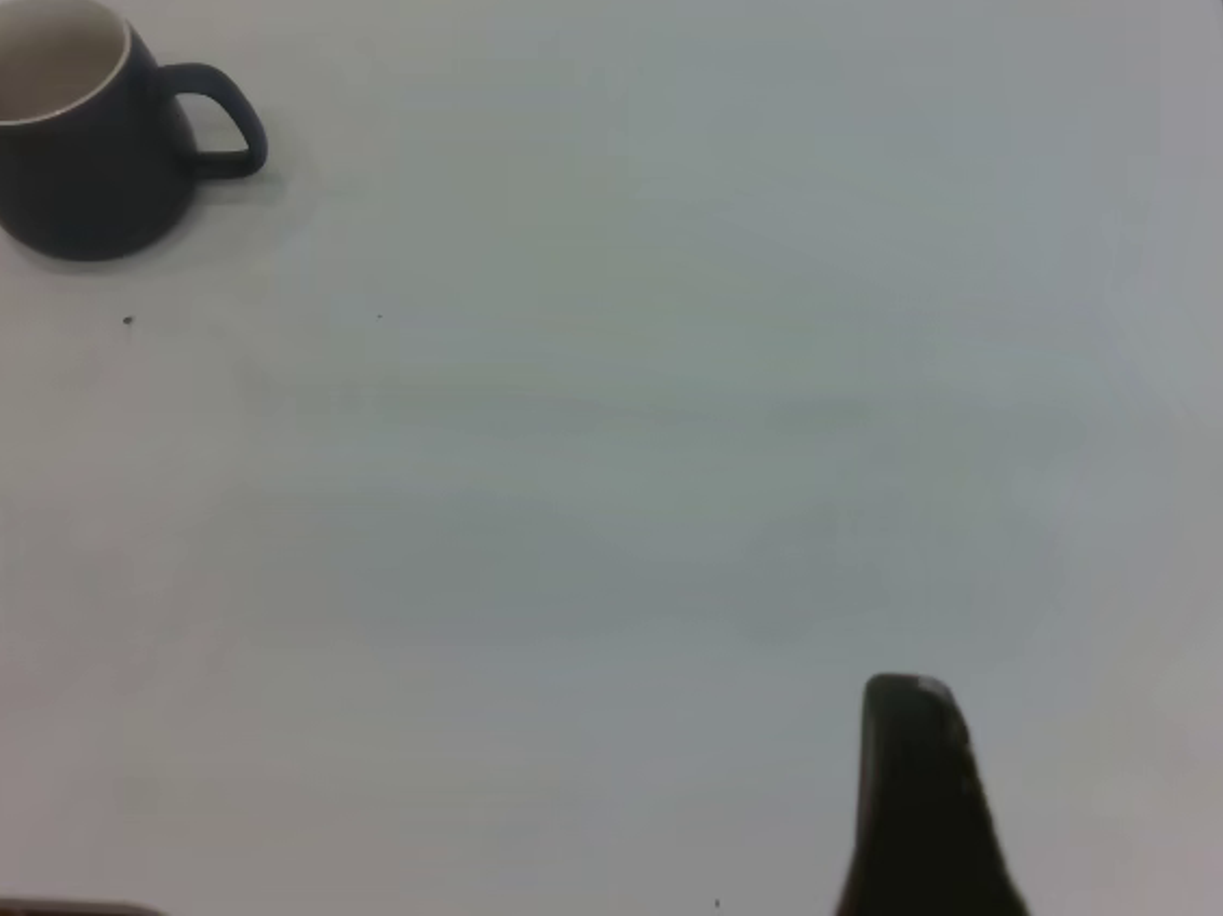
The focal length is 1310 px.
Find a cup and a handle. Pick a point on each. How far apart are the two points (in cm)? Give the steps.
Cup: at (93, 160), depth ≈ 54.1 cm
Handle: at (189, 78), depth ≈ 56.4 cm
Gap in the image plane ≈ 5.0 cm
Depth gap = 56.4 - 54.1 = 2.3 cm
Distance = sqrt(gap in the image plane^2 + depth gap^2) = sqrt(5.0^2 + 2.3^2) = 5.5 cm
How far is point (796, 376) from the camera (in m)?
0.561
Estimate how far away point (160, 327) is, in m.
0.575
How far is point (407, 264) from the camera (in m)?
0.594
